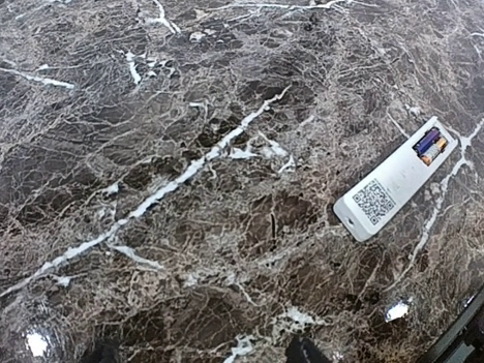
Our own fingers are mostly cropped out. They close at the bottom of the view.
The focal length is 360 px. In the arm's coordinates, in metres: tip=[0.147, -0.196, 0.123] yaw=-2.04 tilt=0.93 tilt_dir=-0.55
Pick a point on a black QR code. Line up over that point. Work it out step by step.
Black QR code: pixel (373, 201)
Spot straight below the gripper: (183, 349)
Error right in the picture ≈ 0.131 m
Error up in the picture ≈ 0.090 m
Picture right, in the arm's axes = (cos(yaw), sin(yaw)) = (cos(-2.04), sin(-2.04)) = (-0.452, -0.892)
Picture up, in the arm's axes = (-sin(yaw), cos(yaw)) = (0.892, -0.452)
Move = error right * picture right + error up * picture up = 0.131 * (-0.452, -0.892) + 0.090 * (0.892, -0.452) = (0.021, -0.158) m
Target = tip + move = (0.147, -0.196) + (0.021, -0.158) = (0.168, -0.354) m
Distance to move = sqrt(0.021^2 + (-0.158)^2) = 0.159 m
Lined up before the move (within 0.02 m)? 0.159 >= 0.02, so no
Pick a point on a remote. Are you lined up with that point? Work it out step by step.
Remote: pixel (394, 181)
Spot straight below the gripper: (183, 349)
Error right in the picture ≈ 0.154 m
Error up in the picture ≈ 0.106 m
Picture right, in the arm's axes = (cos(yaw), sin(yaw)) = (cos(-2.04), sin(-2.04)) = (-0.452, -0.892)
Picture up, in the arm's axes = (-sin(yaw), cos(yaw)) = (0.892, -0.452)
Move = error right * picture right + error up * picture up = 0.154 * (-0.452, -0.892) + 0.106 * (0.892, -0.452) = (0.025, -0.185) m
Target = tip + move = (0.147, -0.196) + (0.025, -0.185) = (0.172, -0.381) m
Distance to move = sqrt(0.025^2 + (-0.185)^2) = 0.187 m
Lined up (within 0.02 m)? 0.187 >= 0.02, so no
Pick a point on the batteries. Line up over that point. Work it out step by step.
Batteries: pixel (430, 145)
Spot straight below the gripper: (183, 349)
Error right in the picture ≈ 0.207 m
Error up in the picture ≈ 0.142 m
Picture right, in the arm's axes = (cos(yaw), sin(yaw)) = (cos(-2.04), sin(-2.04)) = (-0.452, -0.892)
Picture up, in the arm's axes = (-sin(yaw), cos(yaw)) = (0.892, -0.452)
Move = error right * picture right + error up * picture up = 0.207 * (-0.452, -0.892) + 0.142 * (0.892, -0.452) = (0.033, -0.249) m
Target = tip + move = (0.147, -0.196) + (0.033, -0.249) = (0.180, -0.445) m
Distance to move = sqrt(0.033^2 + (-0.249)^2) = 0.251 m
Lined up before the move (within 0.02 m)? 0.251 >= 0.02, so no
